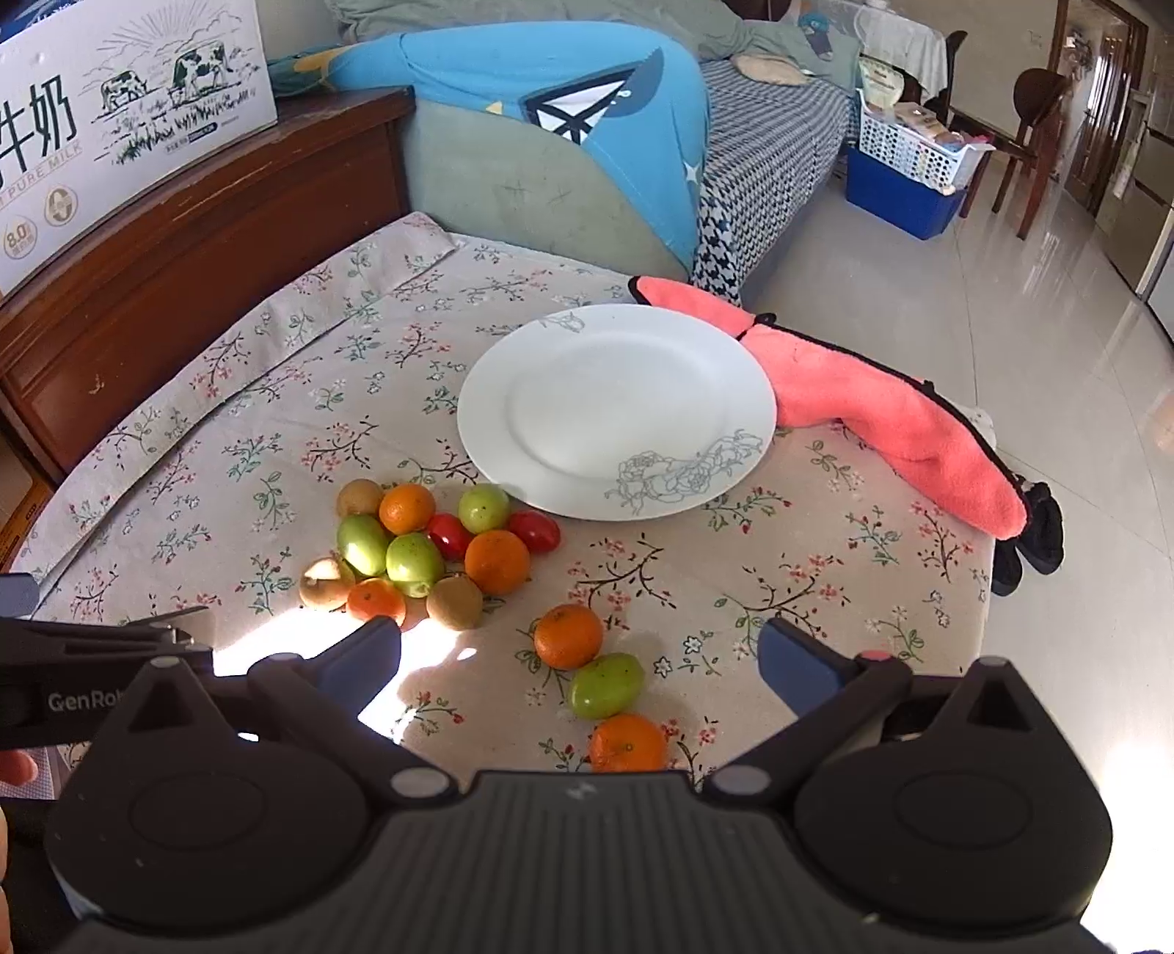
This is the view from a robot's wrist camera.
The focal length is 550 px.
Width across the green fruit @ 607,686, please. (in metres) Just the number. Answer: 0.036
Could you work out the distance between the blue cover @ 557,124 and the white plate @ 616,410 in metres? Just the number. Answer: 0.278
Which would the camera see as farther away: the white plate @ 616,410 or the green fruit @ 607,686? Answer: white plate
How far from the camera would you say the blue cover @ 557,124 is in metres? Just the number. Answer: 0.402
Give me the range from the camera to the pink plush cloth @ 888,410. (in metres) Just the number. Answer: 0.314
